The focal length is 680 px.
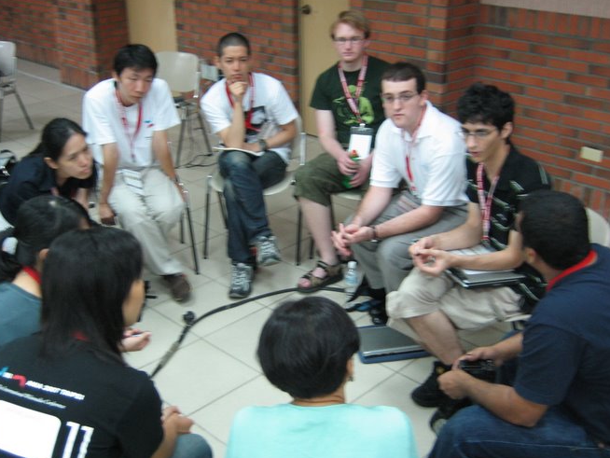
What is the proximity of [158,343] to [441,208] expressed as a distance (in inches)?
55.2

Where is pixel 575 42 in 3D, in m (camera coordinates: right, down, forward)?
(1.50, -1.03, 3.81)

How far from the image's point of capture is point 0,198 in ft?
9.64

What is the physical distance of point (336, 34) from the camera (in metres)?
3.48

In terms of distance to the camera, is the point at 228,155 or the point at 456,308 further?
the point at 228,155

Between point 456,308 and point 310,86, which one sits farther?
point 310,86

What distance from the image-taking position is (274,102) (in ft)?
12.0

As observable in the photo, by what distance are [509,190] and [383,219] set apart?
775 mm

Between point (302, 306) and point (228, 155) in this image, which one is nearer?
point (302, 306)

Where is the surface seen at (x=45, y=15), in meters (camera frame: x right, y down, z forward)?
(-3.02, -2.49, 7.85)

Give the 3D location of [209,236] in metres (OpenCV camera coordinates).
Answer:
(-0.57, 0.04, 4.06)

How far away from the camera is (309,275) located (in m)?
3.50

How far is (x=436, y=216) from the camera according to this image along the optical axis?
2.93 meters

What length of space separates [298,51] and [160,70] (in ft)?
3.59

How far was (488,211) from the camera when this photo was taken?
8.51 feet

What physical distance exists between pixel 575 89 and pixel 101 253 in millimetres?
3195

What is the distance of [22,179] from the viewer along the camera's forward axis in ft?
9.44

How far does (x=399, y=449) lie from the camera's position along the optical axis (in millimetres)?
1345

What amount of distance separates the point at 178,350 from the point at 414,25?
249cm

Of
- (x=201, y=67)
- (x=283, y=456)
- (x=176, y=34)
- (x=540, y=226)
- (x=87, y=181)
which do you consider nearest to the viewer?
(x=283, y=456)

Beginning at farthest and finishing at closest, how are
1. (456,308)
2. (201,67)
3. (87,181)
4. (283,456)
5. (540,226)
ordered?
(201,67), (87,181), (456,308), (540,226), (283,456)

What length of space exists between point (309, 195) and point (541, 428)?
73.3 inches

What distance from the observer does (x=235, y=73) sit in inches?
138
